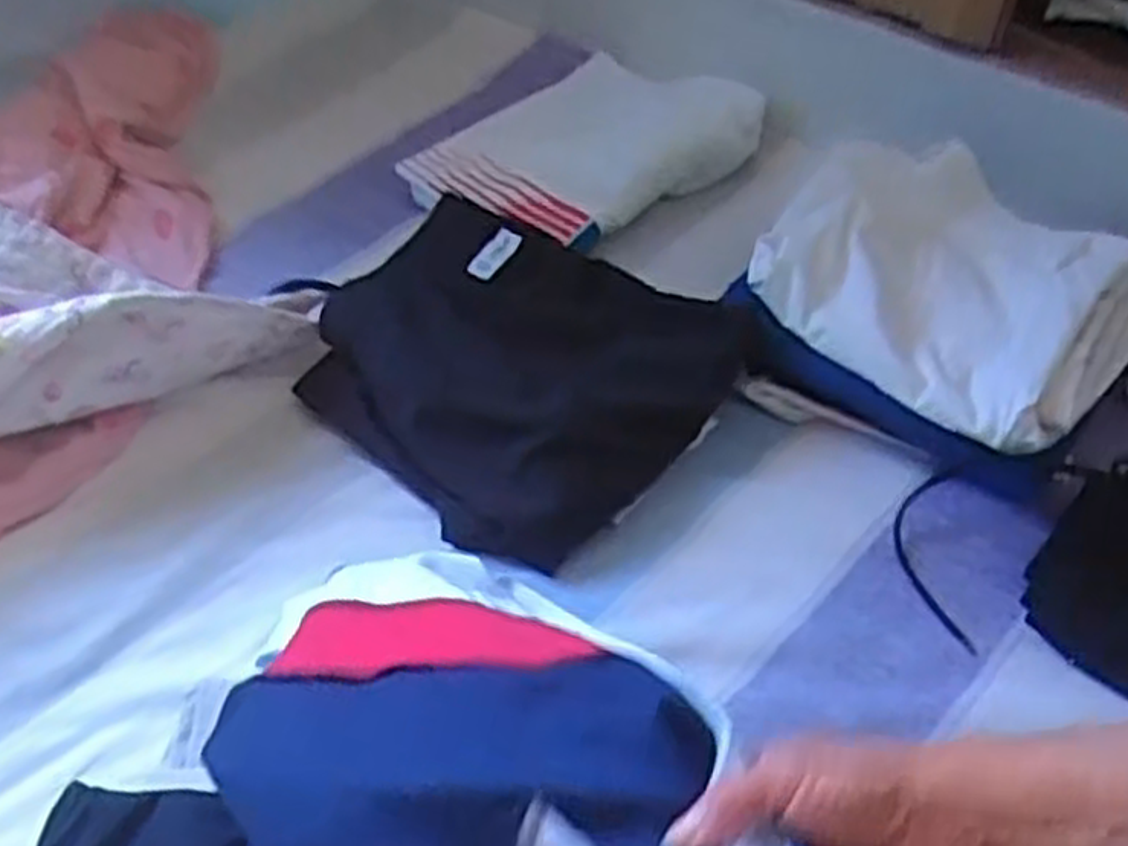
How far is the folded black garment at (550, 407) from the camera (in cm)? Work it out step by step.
Edge pixels: (325, 290), (697, 440)
Physical size ≈ 29.7 cm
Size in the image = √((697 - 325)² + (440 - 290)²) = 401 px
Focal length ≈ 1130 px
Distance = focal length · physical size / size in the image = 1130 · 29.7 / 401 = 83.7 cm
